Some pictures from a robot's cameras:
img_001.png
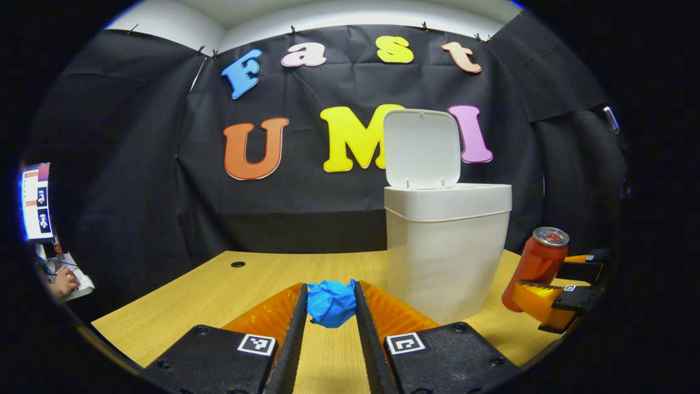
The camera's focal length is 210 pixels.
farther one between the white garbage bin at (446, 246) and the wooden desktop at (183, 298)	The wooden desktop.
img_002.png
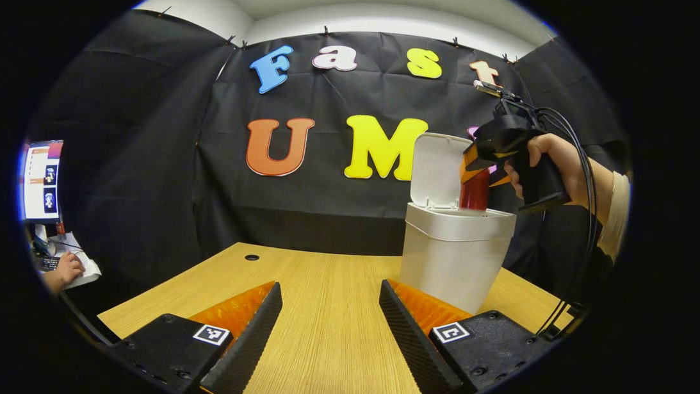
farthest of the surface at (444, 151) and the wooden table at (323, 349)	The surface at (444, 151).
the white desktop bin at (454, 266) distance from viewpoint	281 mm.
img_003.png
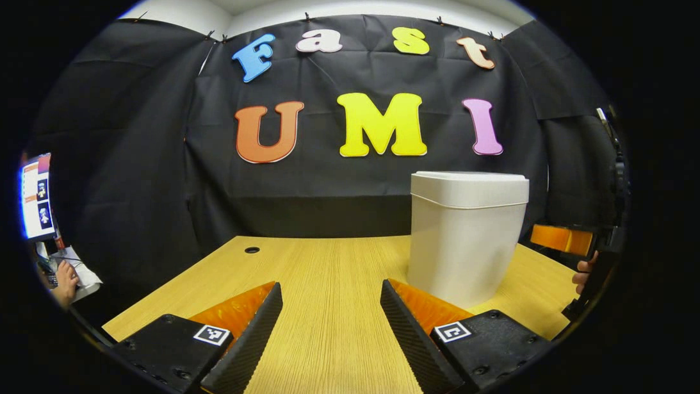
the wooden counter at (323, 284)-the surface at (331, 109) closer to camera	The wooden counter at (323, 284).
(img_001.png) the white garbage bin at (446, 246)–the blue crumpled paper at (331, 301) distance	186 mm.
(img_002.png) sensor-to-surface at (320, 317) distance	356 mm.
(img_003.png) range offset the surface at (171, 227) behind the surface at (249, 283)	167 mm.
